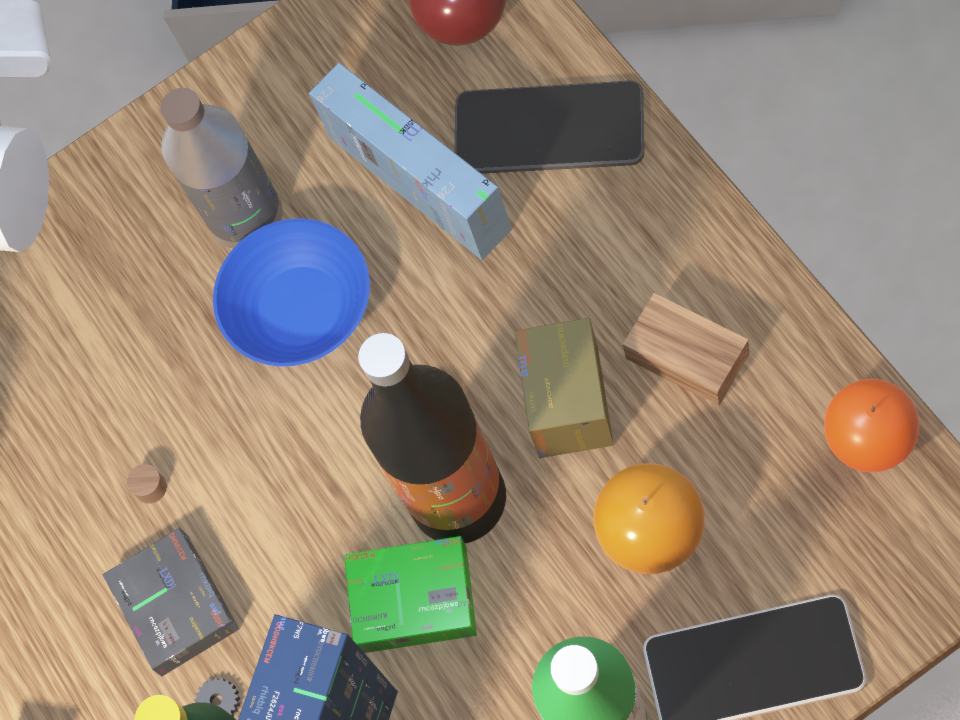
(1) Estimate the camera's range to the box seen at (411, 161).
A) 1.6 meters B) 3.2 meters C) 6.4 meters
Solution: A
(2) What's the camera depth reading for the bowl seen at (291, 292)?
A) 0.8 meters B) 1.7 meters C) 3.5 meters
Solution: B
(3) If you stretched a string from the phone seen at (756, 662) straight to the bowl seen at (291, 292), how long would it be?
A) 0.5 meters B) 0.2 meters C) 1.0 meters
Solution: A
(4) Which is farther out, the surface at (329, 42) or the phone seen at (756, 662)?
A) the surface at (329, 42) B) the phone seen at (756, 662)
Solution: A
